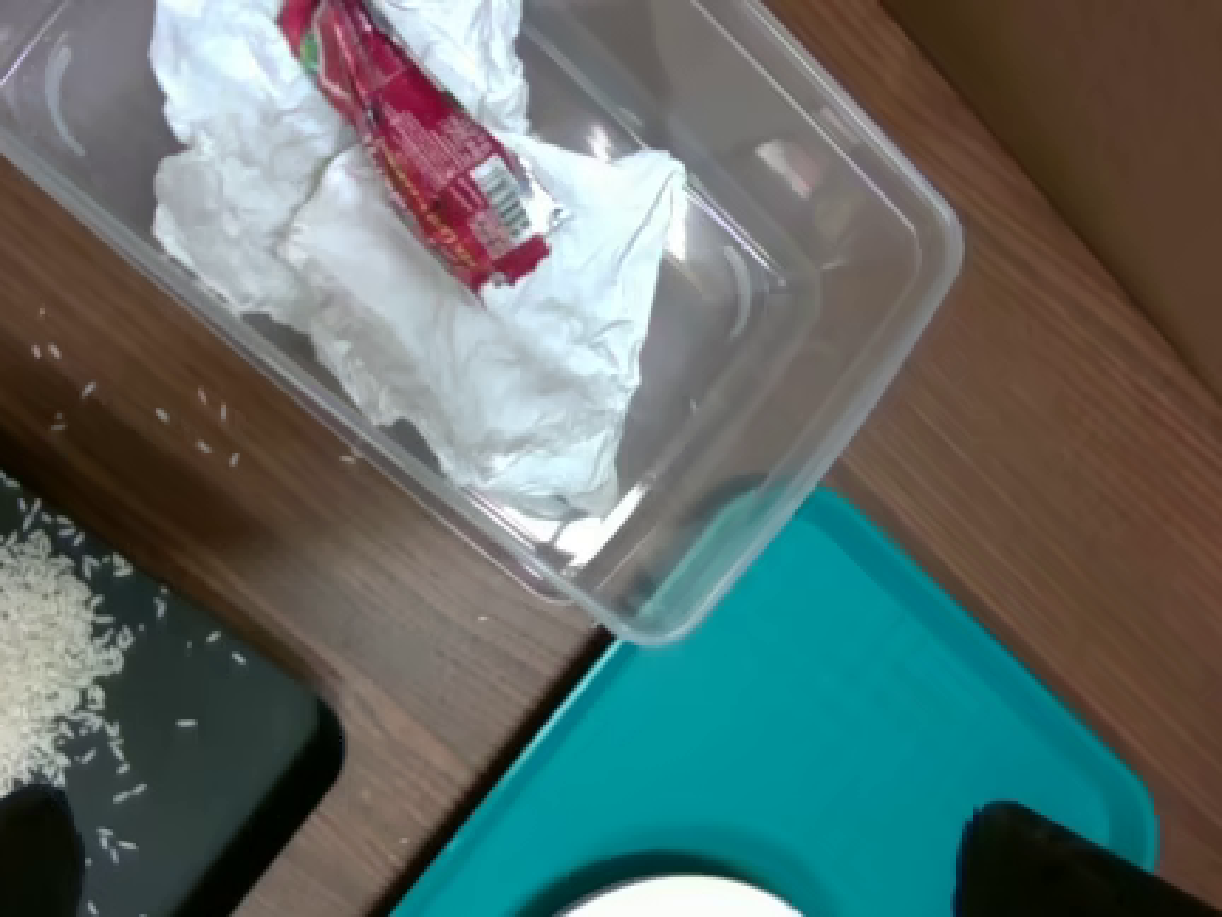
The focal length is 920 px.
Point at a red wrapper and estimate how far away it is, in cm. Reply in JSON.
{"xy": [473, 202], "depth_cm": 34.4}
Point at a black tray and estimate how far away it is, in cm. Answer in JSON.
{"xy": [241, 774], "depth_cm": 37.5}
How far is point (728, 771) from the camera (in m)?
0.42
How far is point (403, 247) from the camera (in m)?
0.35
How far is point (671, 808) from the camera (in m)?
0.42
